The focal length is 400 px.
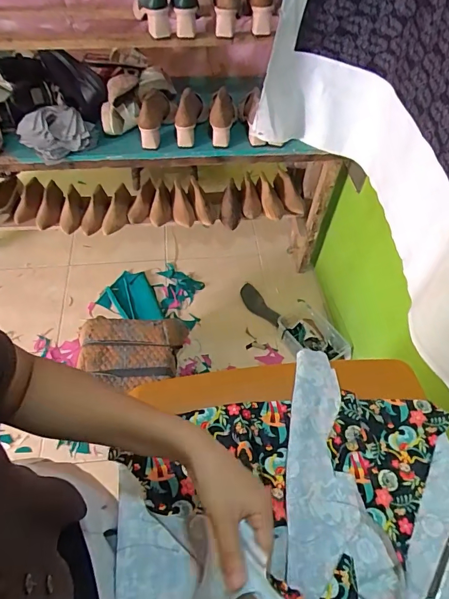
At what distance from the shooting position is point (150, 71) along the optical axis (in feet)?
3.93

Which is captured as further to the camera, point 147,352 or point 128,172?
point 128,172

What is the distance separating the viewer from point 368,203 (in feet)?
4.07

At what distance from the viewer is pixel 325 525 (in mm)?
510

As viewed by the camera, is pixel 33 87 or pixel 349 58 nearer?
pixel 349 58

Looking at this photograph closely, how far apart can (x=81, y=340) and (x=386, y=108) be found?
1.05 meters

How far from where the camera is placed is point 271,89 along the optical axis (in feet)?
3.54

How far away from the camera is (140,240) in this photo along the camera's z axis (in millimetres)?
1708

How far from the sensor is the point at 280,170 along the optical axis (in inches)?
62.85

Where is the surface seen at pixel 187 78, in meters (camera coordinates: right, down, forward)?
(-0.130, -0.768, 1.397)

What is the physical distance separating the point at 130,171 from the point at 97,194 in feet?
1.27

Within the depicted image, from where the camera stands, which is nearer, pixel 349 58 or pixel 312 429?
pixel 312 429

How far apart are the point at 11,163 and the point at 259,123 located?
2.271 feet

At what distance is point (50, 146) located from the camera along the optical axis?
3.525 feet

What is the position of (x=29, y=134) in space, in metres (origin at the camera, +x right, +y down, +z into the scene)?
(-0.522, -0.442, 1.078)

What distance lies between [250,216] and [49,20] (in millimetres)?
858

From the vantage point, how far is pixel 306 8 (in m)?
0.93

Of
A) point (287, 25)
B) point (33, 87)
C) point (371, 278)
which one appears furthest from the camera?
point (371, 278)

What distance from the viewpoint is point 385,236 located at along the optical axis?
49.21 inches

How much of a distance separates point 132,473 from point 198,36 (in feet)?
3.35

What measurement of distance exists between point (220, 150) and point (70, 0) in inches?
24.20

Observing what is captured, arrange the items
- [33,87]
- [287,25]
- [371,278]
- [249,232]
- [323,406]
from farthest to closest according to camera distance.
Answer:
[249,232] → [371,278] → [33,87] → [287,25] → [323,406]

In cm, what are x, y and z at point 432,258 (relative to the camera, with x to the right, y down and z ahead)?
(41.1, -8.1, 79.7)
